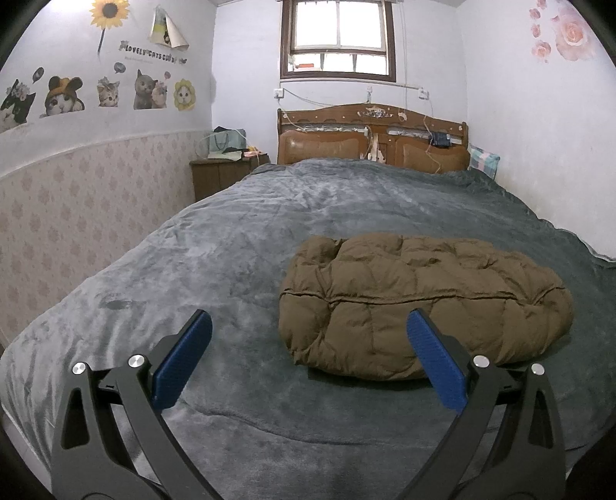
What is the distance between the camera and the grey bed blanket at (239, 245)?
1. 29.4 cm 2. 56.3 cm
2. 56.3 cm
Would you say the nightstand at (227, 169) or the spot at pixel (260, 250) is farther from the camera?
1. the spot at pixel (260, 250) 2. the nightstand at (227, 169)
2. the nightstand at (227, 169)
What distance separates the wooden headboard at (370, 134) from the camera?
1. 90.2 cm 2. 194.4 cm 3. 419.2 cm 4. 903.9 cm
2. 194.4 cm
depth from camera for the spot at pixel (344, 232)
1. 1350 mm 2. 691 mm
2. 691 mm
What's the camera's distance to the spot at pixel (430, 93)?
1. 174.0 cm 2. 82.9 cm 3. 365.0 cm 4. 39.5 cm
1. 174.0 cm
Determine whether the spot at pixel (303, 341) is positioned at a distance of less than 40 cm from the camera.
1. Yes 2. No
1. Yes
